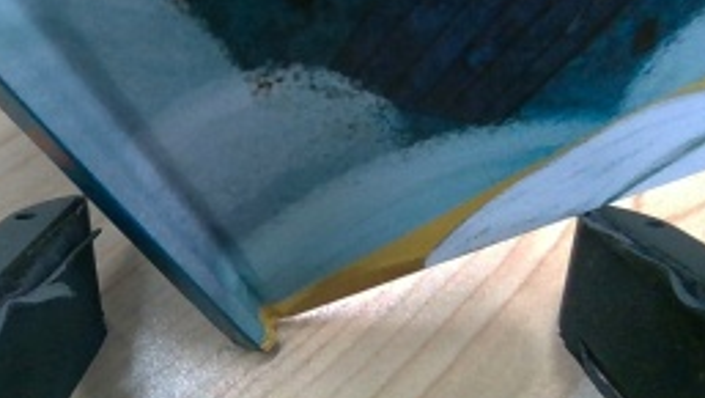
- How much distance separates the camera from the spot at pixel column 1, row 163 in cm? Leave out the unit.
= 10.5
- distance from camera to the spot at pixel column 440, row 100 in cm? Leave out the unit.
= 7.6
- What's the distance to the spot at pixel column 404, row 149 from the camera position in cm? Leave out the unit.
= 8.0
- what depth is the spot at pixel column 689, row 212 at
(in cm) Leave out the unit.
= 12.7
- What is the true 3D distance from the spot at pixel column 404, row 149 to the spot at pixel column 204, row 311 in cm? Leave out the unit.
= 3.5
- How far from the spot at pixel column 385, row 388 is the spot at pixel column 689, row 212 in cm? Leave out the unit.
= 7.4
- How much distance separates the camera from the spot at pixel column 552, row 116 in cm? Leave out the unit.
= 8.2
